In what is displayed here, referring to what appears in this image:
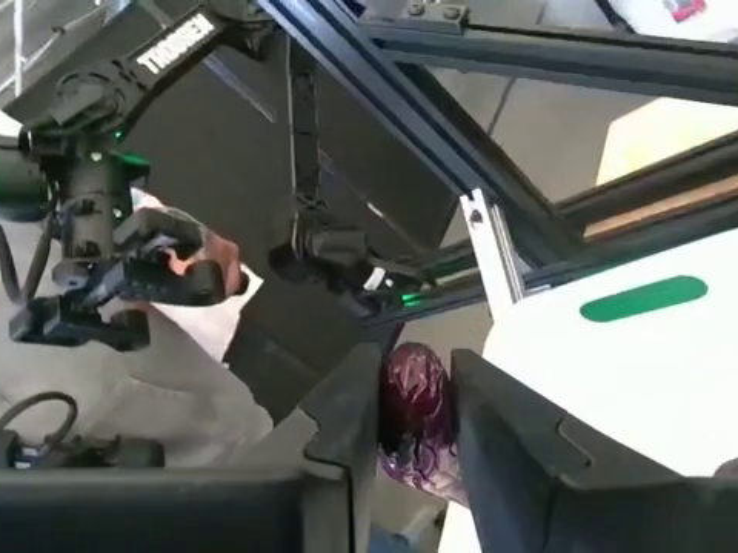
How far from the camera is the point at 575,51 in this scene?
0.830ft

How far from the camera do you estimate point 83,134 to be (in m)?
0.416

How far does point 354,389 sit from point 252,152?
2.102m

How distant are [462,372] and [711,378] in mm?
151

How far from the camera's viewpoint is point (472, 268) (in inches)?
19.94

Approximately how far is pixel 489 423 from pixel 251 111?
7.241 feet

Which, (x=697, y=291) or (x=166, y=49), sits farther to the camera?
(x=166, y=49)

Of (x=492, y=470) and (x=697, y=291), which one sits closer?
(x=492, y=470)

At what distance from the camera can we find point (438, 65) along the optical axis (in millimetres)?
288

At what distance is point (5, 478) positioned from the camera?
0.035 m

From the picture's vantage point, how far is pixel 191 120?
199.0 centimetres

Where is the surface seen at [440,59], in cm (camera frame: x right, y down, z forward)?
(4.1, -12.4, 28.3)

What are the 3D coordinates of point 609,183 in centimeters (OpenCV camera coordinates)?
(18.1, -7.0, 37.3)

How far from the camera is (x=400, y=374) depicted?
0.316ft

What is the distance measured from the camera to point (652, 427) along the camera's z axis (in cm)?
19.5

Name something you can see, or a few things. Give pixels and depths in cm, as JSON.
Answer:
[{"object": "dark purple vegetable", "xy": [417, 418], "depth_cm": 9.4}]

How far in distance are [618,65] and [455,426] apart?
0.228m

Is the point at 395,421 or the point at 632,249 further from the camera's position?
the point at 632,249
